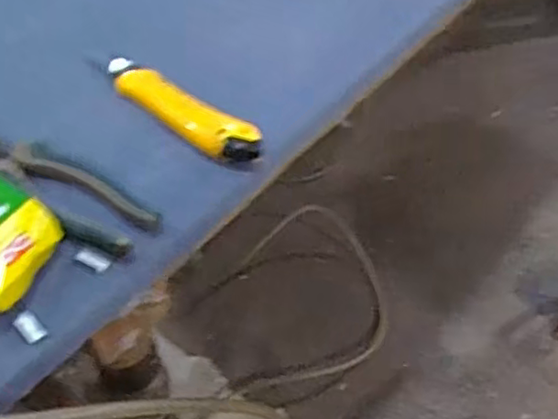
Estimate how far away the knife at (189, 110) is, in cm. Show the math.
Opposite edges: (107, 69), (261, 154)
True span across the line of sight ≈ 14.7 cm
Span in the image = √((261 − 107)² + (154 − 69)²) = 176 px
Focal length ≈ 650 px
Distance from the camera = focal length × true span / span in the image = 650 × 14.7 / 176 = 54.3 cm
